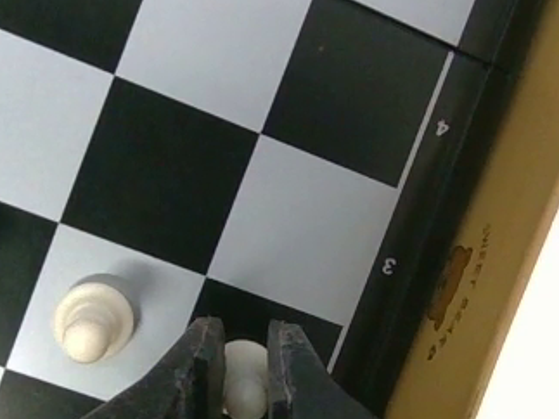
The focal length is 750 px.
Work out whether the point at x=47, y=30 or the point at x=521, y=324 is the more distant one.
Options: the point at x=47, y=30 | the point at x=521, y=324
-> the point at x=521, y=324
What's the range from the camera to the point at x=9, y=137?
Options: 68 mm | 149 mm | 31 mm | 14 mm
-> 149 mm
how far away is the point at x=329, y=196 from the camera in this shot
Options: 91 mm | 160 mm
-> 160 mm
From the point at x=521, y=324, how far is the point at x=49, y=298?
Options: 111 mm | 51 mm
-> 111 mm
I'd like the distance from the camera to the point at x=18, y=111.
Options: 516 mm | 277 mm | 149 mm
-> 149 mm
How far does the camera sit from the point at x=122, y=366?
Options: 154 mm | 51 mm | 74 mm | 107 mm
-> 154 mm
